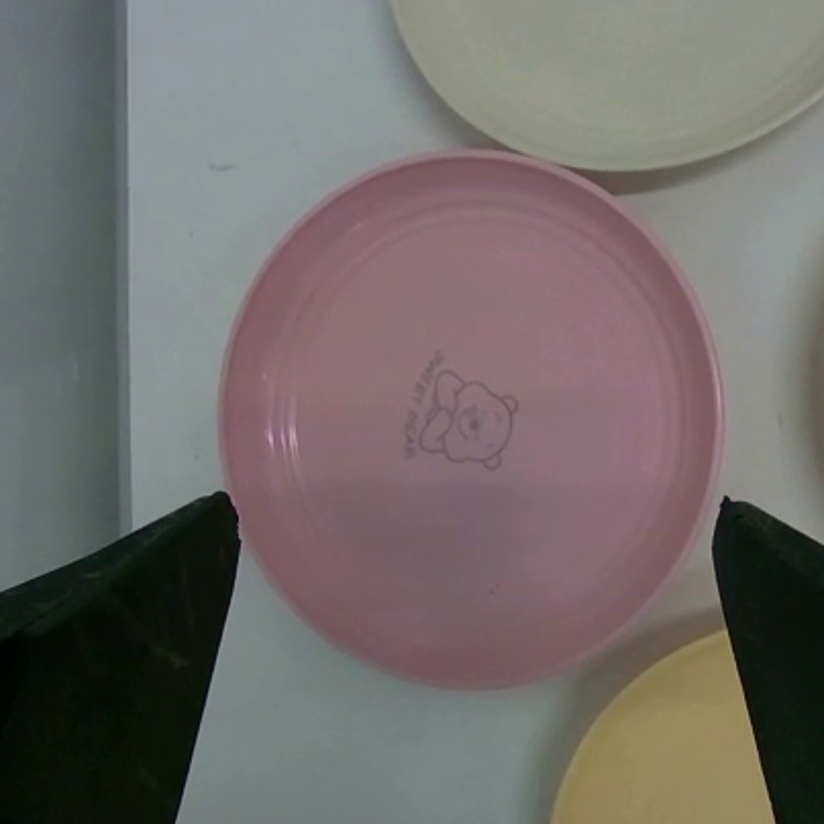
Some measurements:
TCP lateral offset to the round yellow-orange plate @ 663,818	0.061m right
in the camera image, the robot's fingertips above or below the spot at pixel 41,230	below
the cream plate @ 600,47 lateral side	right
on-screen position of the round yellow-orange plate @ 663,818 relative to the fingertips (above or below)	below
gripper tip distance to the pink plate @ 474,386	0.168m
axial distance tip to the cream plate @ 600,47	0.217m
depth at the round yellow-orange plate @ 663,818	0.291m
